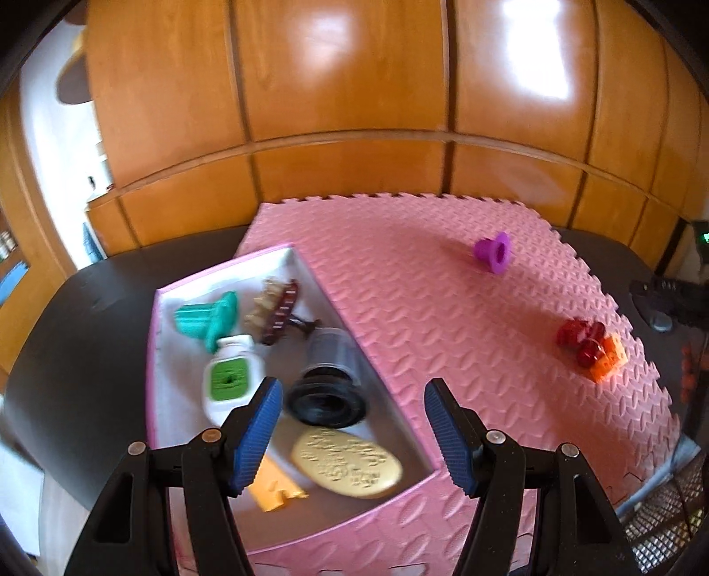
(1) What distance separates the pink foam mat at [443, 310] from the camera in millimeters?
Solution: 287
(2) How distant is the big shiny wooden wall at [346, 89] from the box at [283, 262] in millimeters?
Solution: 331
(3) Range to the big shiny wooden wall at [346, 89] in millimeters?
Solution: 359
